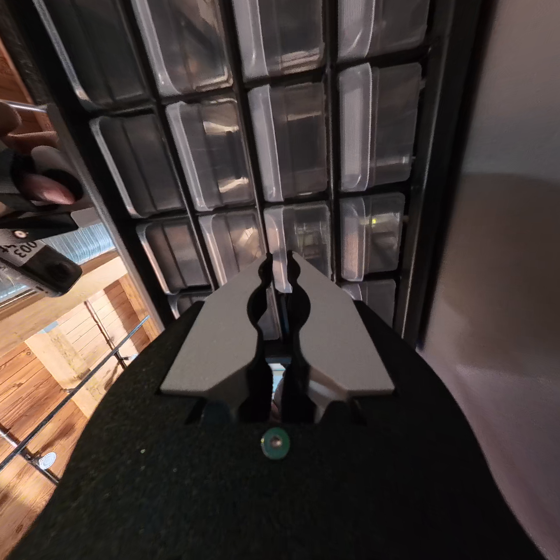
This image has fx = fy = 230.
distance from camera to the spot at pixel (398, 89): 11.5 cm.
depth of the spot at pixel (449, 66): 10.0 cm.
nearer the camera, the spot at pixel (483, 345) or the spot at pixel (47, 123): The spot at pixel (483, 345).
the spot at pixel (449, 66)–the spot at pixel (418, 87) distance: 1.6 cm.
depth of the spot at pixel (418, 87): 11.5 cm.
